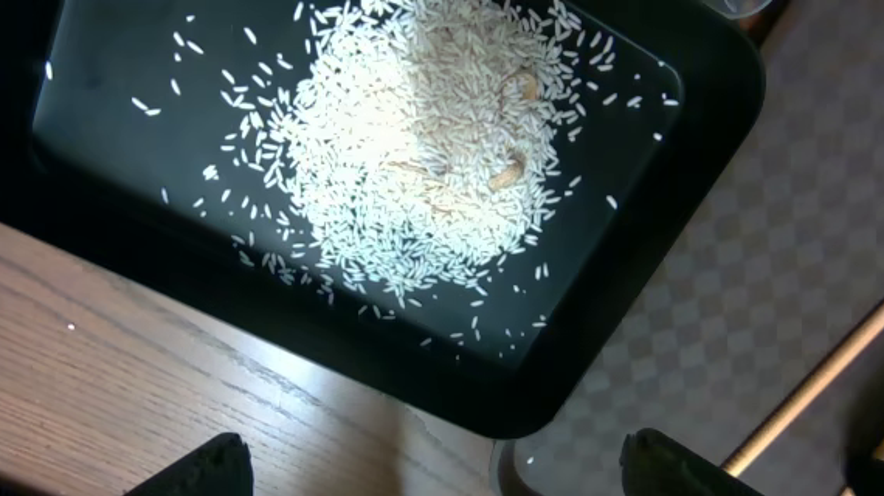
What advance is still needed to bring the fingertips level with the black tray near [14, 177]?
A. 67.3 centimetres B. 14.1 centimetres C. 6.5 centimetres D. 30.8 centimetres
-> B
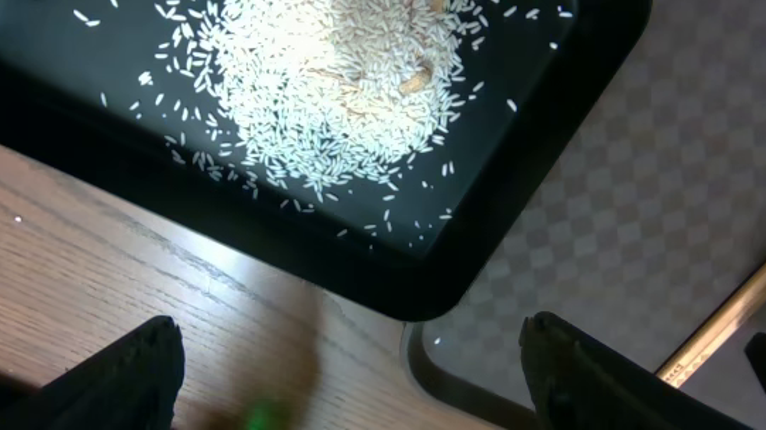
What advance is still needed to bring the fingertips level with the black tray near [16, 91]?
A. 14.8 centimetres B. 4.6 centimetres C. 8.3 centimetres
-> A
